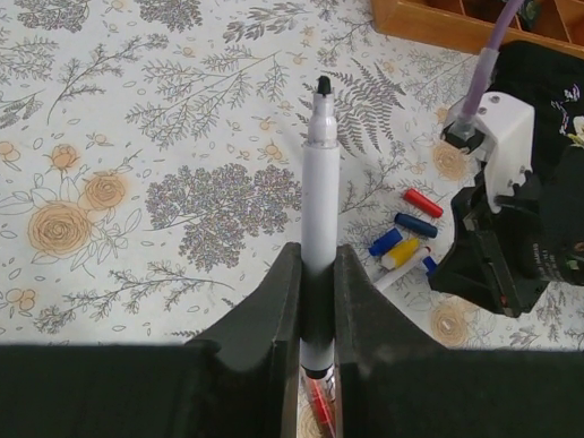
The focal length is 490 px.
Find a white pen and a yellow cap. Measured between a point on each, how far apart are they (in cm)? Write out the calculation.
White pen: pixel (323, 154), depth ≈ 11.4 cm
Yellow cap: pixel (400, 254), depth ≈ 42.8 cm
Difference across the image ≈ 9.3 cm
Depth difference = 42.8 - 11.4 = 31.4 cm
Straight-line distance = √(difference across the image² + depth difference²) = √(9.3² + 31.4²) = 32.7 cm
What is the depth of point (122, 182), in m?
0.369
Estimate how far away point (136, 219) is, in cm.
36.2
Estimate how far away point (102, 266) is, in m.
0.341
